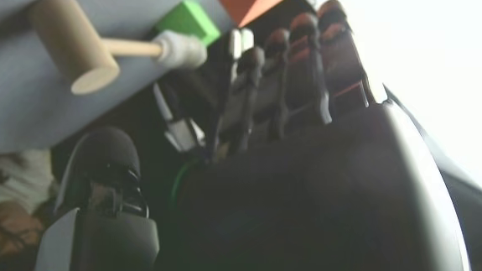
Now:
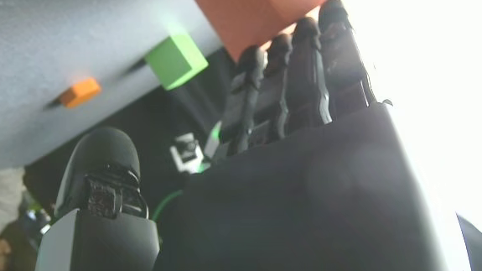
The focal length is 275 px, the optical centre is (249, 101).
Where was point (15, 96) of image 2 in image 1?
[32, 68]
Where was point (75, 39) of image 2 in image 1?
[84, 9]
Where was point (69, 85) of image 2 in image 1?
hidden
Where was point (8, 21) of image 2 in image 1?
out of view
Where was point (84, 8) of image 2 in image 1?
out of view
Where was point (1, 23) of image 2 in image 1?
out of view
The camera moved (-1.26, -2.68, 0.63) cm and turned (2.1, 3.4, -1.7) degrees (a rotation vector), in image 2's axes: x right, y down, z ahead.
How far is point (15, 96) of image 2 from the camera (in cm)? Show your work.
Same point in image 1: (32, 68)
Lens distortion: small
Without the rotation = (32, 68) rotated by (-2.1, -3.4, 1.7) degrees = (6, 70)
Shift in y = 70 - 96 = -26 px
Pixels from centre = 70 - 101 = -31 px
Depth = (focal length * move down - pixels from centre * move ahead) / shift = (275 * (-2.68) - (-31) * 0.63) / (-26) = (-737 - (-19.53)) / (-26) = -717.47 / (-26) = 27.6 cm
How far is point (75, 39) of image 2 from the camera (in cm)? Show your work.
Same point in image 1: (84, 9)
Lens distortion: small
Without the rotation = (84, 9) rotated by (-2.1, -3.4, 1.7) degrees = (66, 12)
Shift in y = 12 - 39 = -27 px
Pixels from centre = 12 - 101 = -89 px
Depth = (focal length * move down - pixels from centre * move ahead) / shift = (275 * (-2.68) - (-89) * 0.63) / (-27) = (-737 - (-56.07)) / (-27) = -680.93 / (-27) = 25.2 cm
